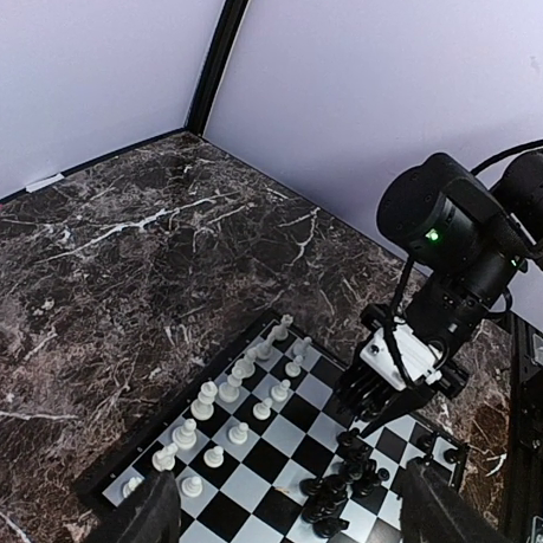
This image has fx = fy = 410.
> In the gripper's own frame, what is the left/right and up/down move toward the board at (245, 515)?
3.0 cm left and 19.4 cm down.
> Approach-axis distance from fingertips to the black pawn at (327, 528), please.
About 11.4 cm.
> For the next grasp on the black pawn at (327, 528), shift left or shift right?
I'd say right.
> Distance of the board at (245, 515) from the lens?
Roughly 27.6 cm.
